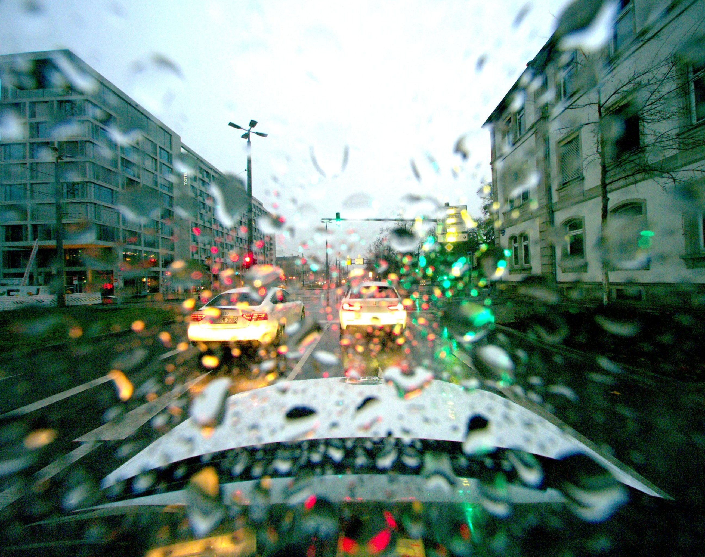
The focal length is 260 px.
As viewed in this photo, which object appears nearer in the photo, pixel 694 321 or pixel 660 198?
pixel 694 321

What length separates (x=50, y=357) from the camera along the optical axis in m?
5.78

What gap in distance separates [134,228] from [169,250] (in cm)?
875

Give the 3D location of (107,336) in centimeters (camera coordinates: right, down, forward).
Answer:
(-698, 165, 738)

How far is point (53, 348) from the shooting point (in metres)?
6.04

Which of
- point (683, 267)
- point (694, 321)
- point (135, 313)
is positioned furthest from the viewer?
point (135, 313)

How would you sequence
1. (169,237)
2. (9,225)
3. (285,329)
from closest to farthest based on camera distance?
(285,329), (9,225), (169,237)

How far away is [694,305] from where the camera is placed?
7.62 metres

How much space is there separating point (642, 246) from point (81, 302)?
116ft

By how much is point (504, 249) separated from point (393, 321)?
565 inches

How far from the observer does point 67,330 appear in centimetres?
868

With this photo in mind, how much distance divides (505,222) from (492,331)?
992 cm

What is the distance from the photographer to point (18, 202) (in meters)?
40.2

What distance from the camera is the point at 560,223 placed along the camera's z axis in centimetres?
1271

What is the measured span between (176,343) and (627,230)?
48.3 feet

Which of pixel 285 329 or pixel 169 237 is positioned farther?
pixel 169 237

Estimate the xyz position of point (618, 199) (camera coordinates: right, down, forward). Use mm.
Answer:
(9700, -2856, 9815)

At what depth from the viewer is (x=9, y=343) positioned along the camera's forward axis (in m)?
6.67

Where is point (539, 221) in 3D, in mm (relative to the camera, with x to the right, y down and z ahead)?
(9604, -2881, 13927)

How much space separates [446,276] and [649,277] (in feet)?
218

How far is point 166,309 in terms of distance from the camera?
15485 mm

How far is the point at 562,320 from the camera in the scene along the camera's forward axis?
6.21 metres
